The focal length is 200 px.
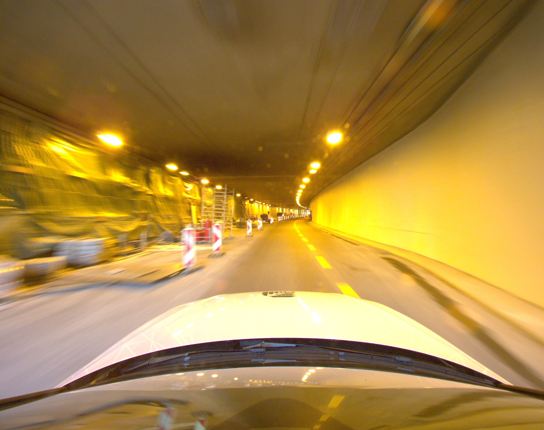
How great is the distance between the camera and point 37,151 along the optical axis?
229 inches

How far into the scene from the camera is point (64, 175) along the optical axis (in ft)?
21.2

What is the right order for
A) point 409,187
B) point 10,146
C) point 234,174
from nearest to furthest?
point 10,146 → point 409,187 → point 234,174

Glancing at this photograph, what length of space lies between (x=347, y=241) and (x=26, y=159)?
1274 centimetres

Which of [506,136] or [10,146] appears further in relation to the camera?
[10,146]

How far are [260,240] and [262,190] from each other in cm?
1308

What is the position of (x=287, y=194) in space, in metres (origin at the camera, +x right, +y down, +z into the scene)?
(1.70, -2.76, 28.92)

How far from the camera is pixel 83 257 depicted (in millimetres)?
6125

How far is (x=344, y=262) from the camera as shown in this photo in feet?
21.3

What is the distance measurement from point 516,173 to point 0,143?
10.9m

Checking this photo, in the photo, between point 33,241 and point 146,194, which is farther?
point 146,194

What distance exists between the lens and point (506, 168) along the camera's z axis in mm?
3472

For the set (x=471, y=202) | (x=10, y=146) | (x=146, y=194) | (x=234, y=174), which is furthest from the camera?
(x=234, y=174)

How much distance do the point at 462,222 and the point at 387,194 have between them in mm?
4517

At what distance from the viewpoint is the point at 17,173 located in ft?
17.4

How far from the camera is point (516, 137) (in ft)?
10.8

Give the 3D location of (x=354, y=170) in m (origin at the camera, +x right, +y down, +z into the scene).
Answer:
(5.08, -2.78, 13.16)

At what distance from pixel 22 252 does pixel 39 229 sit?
0.74 meters

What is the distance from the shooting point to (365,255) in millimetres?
7508

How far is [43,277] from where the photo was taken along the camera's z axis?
4894 mm

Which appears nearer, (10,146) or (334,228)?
(10,146)

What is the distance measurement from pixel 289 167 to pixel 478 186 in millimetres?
9539

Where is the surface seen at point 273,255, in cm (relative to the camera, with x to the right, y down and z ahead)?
(-7, 155, 764)
